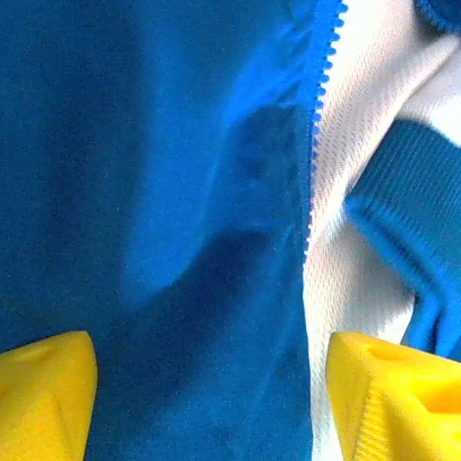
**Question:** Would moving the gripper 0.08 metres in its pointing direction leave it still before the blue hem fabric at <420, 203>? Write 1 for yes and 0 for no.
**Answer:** 0

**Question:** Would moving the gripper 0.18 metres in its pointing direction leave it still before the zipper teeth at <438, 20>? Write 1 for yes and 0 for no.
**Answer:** 0

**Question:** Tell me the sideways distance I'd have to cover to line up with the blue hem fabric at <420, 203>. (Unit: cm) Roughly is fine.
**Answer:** Probably 6 centimetres right.

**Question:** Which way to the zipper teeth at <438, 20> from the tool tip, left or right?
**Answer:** It's right for the zipper teeth at <438, 20>.

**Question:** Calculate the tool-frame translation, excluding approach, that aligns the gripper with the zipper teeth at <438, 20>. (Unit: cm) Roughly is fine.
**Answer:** Move 7 centimetres right and 6 centimetres up.

